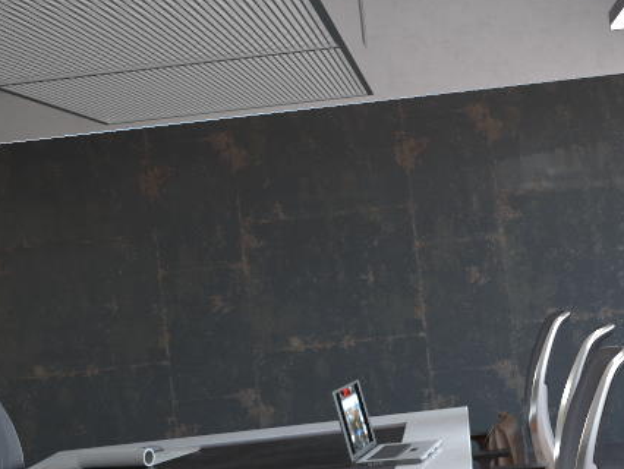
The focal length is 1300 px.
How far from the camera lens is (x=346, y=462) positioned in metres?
4.84

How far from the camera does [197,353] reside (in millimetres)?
9187

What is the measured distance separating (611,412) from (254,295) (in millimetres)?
2612

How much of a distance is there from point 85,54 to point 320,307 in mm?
4647

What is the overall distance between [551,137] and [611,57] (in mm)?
694

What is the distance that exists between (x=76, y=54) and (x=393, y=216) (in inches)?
182

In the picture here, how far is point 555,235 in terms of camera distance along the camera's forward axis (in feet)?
29.3

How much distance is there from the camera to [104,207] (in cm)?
926

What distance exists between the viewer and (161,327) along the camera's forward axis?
9217mm

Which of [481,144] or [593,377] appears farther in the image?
[481,144]

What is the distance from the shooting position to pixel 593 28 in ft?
29.2

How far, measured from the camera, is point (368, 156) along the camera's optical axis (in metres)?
9.06

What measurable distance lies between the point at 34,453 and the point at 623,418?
4.10m

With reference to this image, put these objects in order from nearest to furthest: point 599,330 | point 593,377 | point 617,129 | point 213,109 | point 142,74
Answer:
point 593,377, point 599,330, point 142,74, point 213,109, point 617,129

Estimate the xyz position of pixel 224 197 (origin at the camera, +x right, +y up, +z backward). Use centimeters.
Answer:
(-60, 26, -917)

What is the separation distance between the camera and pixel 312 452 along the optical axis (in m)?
5.20

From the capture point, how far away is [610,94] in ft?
29.1

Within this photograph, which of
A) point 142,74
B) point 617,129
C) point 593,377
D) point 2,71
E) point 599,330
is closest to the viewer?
point 593,377

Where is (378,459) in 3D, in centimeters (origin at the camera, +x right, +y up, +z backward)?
(24, -80, -465)

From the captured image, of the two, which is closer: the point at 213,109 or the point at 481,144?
the point at 213,109

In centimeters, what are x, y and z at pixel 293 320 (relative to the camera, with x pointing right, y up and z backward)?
(-12, -60, -912)

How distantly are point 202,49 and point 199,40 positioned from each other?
19cm
